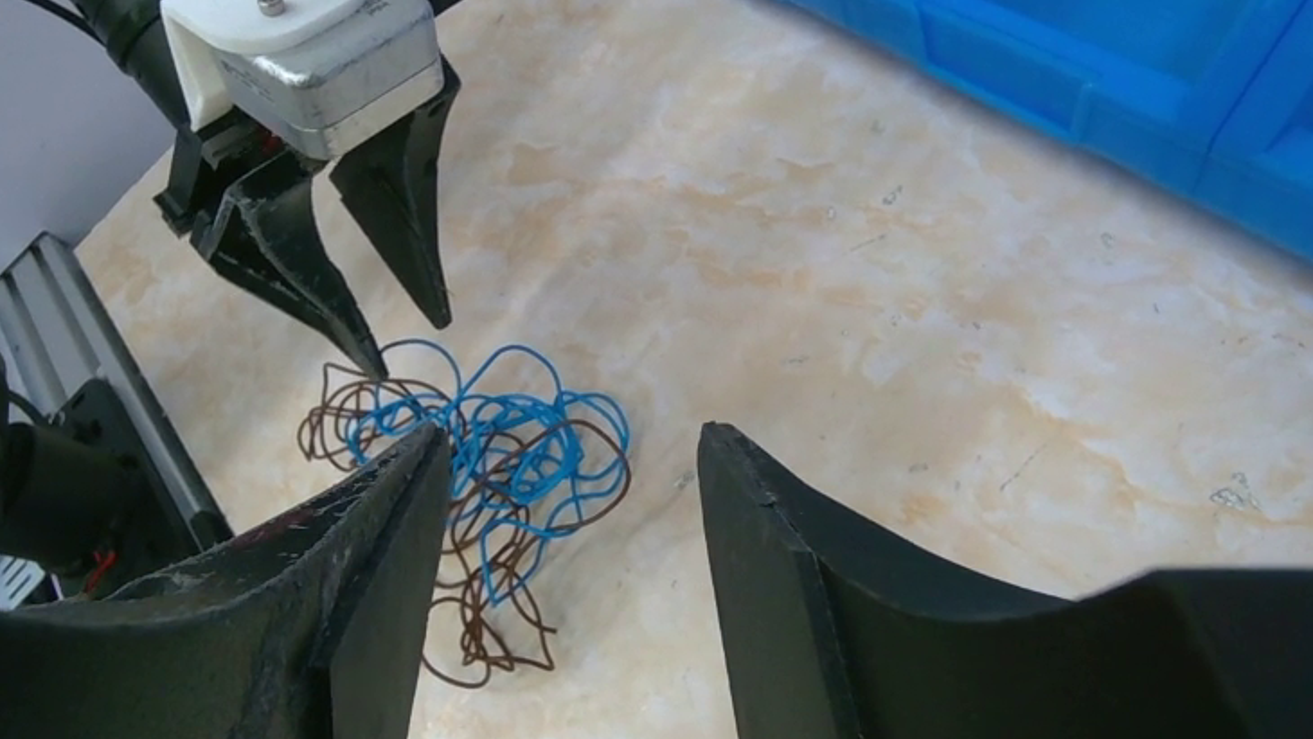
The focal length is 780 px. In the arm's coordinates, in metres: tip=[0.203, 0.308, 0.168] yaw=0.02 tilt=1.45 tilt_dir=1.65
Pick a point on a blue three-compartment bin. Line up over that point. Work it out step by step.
Blue three-compartment bin: pixel (1139, 17)
Spot straight below the gripper: (763, 610)
Gap right in the picture ≈ 0.181 m
Gap up in the picture ≈ 0.209 m
Picture right, in the arm's axes = (cos(yaw), sin(yaw)) = (cos(0.02), sin(0.02)) = (1.000, 0.020)
Picture up, in the arm's axes = (-sin(yaw), cos(yaw)) = (-0.020, 1.000)
Move = gap right × picture right + gap up × picture up = 0.181 × (1.000, 0.020) + 0.209 × (-0.020, 1.000) = (0.177, 0.213) m
Target = tip + move = (0.203, 0.308) + (0.177, 0.213) = (0.380, 0.521) m
Length of the move = √(0.177² + 0.213²) = 0.277 m
Lined up before moving (within 0.02 m)? 0.277 ≥ 0.02, so no
